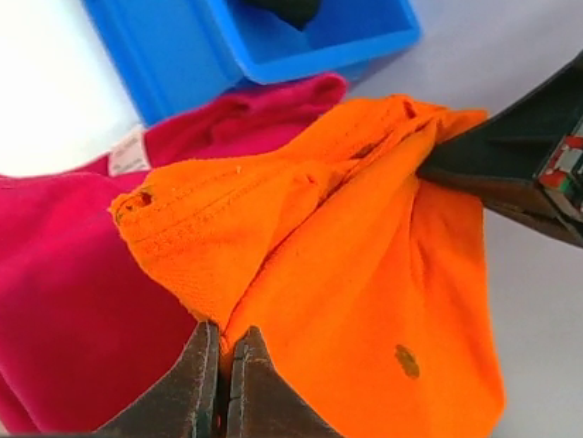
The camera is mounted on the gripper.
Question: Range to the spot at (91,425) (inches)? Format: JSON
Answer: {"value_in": 7.5}

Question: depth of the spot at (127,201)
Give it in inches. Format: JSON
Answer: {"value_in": 5.5}

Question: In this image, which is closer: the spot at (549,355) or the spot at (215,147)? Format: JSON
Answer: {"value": "spot at (215,147)"}

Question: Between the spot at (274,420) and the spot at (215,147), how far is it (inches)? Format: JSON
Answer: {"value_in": 8.8}

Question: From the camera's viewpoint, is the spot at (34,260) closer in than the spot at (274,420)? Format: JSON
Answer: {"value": false}

